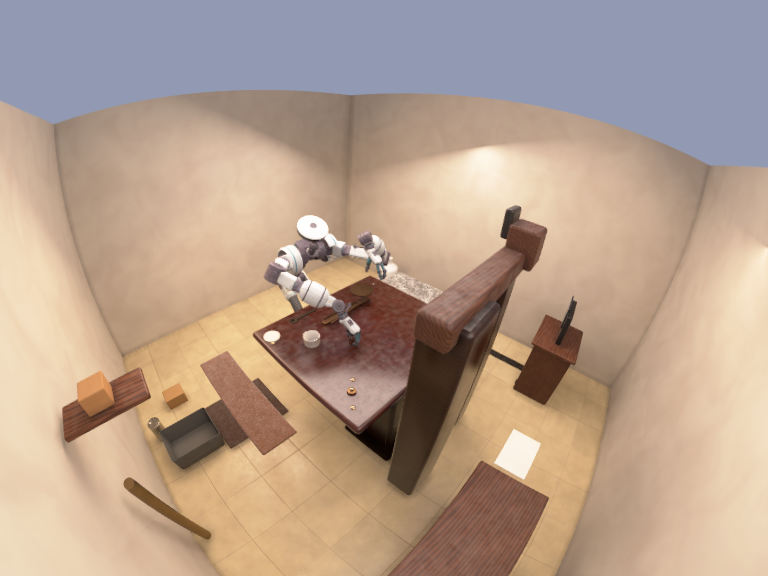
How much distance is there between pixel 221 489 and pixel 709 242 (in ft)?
13.018

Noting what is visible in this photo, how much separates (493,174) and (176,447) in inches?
151.17

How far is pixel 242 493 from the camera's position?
1543 millimetres

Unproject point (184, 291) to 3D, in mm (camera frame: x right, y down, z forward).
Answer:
(-2271, 40, 2821)

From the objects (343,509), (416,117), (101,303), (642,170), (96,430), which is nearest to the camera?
(96,430)

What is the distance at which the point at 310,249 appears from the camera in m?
2.219

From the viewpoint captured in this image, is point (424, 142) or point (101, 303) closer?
point (101, 303)

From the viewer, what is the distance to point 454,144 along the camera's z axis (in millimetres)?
2858

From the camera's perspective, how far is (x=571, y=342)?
225.2cm

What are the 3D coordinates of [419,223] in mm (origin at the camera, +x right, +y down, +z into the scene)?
(439, -798, 3564)

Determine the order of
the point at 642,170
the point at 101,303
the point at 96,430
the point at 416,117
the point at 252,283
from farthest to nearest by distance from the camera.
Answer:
the point at 252,283 → the point at 416,117 → the point at 101,303 → the point at 642,170 → the point at 96,430

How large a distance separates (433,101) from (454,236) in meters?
1.587

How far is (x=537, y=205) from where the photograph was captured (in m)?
2.534

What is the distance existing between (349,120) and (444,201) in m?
1.839

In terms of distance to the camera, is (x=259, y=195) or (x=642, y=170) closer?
(x=642, y=170)

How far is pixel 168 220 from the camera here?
2392 mm

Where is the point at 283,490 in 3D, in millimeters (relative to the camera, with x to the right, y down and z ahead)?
(-700, 1411, 1630)

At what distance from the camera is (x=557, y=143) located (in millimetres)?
2161

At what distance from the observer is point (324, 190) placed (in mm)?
3880

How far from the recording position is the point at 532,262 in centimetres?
139.1

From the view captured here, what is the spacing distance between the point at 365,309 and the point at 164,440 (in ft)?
6.420

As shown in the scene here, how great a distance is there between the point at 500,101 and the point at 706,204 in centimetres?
215.5
